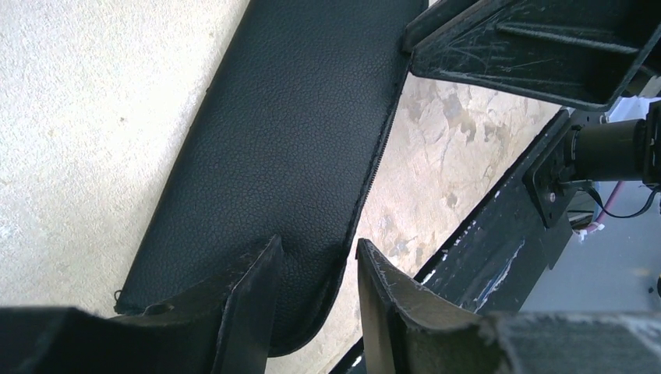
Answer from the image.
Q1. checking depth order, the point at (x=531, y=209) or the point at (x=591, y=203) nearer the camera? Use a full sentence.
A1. Of the point at (x=531, y=209) and the point at (x=591, y=203), nearest the camera position is the point at (x=531, y=209).

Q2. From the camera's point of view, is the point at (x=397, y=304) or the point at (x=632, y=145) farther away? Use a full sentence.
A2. Of the point at (x=632, y=145) and the point at (x=397, y=304), the more remote from the camera is the point at (x=632, y=145).

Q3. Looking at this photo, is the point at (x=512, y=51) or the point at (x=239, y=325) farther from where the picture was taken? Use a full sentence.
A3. Between the point at (x=512, y=51) and the point at (x=239, y=325), the object deeper in the scene is the point at (x=512, y=51).

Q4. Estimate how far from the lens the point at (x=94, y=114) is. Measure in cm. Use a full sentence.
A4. The camera sees the point at (x=94, y=114) at a depth of 14.2 cm.

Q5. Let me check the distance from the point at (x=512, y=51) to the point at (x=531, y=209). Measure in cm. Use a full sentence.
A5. The direct distance between the point at (x=512, y=51) and the point at (x=531, y=209) works out to 24.8 cm.

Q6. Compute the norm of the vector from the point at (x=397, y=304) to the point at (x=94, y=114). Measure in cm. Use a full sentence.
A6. The 3D distance between the point at (x=397, y=304) and the point at (x=94, y=114) comes to 14.7 cm.

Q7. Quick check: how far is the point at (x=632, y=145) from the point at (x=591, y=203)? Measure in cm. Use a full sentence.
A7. The Euclidean distance from the point at (x=632, y=145) to the point at (x=591, y=203) measures 10.5 cm.

